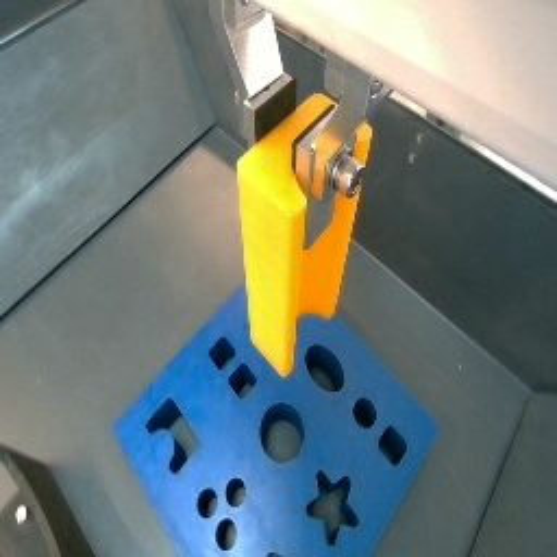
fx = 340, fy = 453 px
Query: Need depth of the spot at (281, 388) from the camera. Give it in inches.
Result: 13.7 in
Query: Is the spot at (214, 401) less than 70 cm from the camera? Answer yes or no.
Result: yes
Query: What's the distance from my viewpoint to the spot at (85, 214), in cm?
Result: 48.2 cm
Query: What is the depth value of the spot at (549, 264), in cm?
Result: 32.0 cm
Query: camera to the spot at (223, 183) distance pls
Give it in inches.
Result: 21.0 in
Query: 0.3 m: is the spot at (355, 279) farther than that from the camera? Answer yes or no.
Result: yes
